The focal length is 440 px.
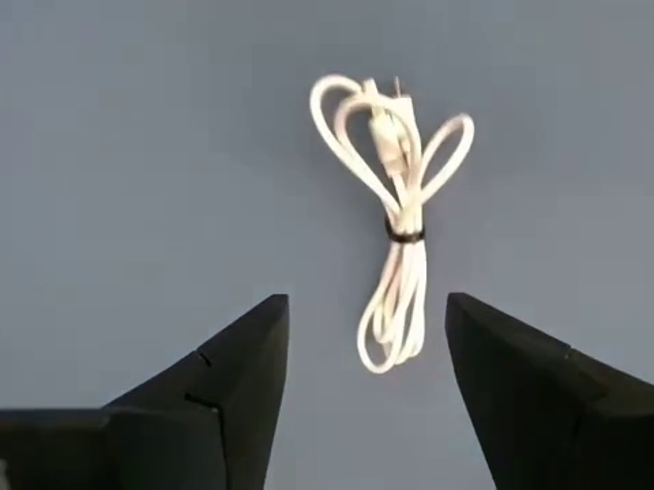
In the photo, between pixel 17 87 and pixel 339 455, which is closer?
pixel 17 87

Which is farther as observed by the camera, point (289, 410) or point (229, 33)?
point (289, 410)

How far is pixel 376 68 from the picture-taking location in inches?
5.95

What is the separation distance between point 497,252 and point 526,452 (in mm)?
107

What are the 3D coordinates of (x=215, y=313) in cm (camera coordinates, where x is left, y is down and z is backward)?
(5.1, 3.2, -20.6)

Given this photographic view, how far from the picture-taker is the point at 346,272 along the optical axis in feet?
0.607

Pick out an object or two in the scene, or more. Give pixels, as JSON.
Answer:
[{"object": "cable", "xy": [391, 203]}]

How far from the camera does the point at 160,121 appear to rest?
174 mm

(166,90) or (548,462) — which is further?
(166,90)

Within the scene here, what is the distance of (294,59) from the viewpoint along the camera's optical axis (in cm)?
15.6

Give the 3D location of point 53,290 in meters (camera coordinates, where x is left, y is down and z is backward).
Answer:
(0.133, 0.022, -0.217)

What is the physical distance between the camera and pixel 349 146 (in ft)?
0.479

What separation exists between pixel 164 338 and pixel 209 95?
0.118m

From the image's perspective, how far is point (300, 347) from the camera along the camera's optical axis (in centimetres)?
20.4

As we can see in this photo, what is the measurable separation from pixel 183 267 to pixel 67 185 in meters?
0.061

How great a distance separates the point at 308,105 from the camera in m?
0.160

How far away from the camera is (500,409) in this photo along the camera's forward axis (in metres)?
0.080

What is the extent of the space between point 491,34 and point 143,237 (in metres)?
0.159
